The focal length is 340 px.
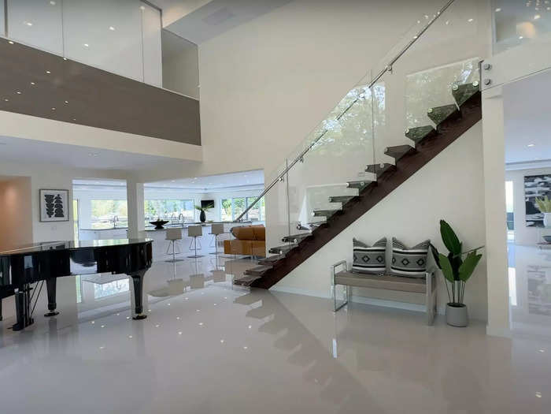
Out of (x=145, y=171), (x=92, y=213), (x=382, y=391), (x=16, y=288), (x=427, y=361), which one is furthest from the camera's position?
(x=92, y=213)

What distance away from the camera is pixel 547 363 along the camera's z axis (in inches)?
115

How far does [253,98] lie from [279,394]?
549cm

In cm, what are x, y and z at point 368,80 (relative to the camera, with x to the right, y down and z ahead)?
(133, -181, 481)

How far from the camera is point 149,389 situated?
105 inches

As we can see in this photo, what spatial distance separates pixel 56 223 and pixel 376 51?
7.76m

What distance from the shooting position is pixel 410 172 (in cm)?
452

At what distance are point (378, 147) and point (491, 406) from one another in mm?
3213

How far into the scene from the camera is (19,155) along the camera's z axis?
6164mm

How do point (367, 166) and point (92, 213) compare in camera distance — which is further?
point (92, 213)

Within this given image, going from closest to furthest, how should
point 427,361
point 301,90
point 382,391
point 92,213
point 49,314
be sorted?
1. point 382,391
2. point 427,361
3. point 49,314
4. point 301,90
5. point 92,213

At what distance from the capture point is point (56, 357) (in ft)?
11.0

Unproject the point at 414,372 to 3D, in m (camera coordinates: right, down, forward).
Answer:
(1.17, 1.39, 2.85)

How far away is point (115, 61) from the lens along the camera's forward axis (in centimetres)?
636

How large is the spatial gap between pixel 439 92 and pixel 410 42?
0.82 metres

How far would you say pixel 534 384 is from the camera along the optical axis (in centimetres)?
260

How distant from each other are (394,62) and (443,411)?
4088 millimetres

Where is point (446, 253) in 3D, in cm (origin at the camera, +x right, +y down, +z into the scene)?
(223, 60, 439)

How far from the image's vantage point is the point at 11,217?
7984 mm

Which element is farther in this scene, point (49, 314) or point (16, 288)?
point (49, 314)

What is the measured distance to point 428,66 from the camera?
170 inches

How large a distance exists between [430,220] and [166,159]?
5138 mm

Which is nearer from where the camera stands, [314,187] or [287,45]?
[314,187]
